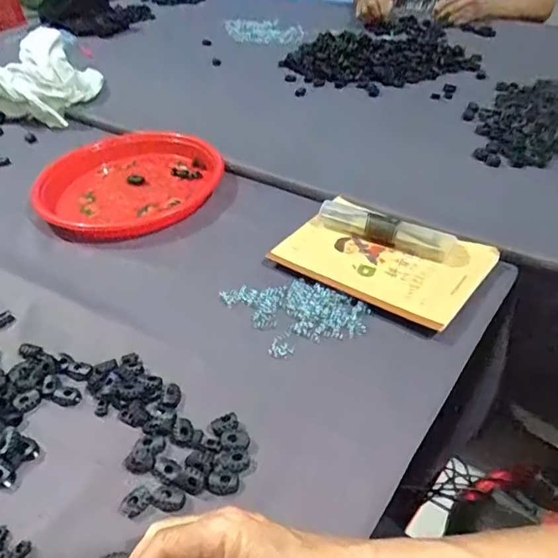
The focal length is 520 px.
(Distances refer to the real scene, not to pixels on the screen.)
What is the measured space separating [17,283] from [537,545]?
557 millimetres

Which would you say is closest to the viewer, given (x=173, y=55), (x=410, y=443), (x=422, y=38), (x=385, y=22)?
(x=410, y=443)

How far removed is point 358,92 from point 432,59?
0.171 meters

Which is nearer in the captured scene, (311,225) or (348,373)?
(348,373)

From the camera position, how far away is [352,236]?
597mm

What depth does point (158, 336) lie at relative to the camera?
521mm

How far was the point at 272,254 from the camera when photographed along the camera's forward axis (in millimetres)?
584

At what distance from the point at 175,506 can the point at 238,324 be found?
19.1 cm

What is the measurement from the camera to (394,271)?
549 mm

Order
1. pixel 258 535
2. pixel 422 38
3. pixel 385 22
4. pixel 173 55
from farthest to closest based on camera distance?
pixel 173 55, pixel 385 22, pixel 422 38, pixel 258 535

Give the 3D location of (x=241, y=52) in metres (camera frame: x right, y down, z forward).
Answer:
(-0.091, -0.554, 1.261)

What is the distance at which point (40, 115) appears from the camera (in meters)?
0.935

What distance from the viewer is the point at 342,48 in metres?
1.001

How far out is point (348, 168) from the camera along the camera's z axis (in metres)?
1.309

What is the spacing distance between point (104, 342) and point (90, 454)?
138mm

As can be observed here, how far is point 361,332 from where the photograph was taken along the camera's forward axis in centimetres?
50.0

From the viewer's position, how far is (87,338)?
20.78 inches

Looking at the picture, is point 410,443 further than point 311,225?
No

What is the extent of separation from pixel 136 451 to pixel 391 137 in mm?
853

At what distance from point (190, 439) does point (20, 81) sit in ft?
2.647

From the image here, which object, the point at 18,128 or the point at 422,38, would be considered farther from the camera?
the point at 422,38

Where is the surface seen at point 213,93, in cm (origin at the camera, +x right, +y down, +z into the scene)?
(-18.1, -51.4, 142.9)

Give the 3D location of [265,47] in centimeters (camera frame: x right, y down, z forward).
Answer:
(-3.2, -55.2, 122.7)
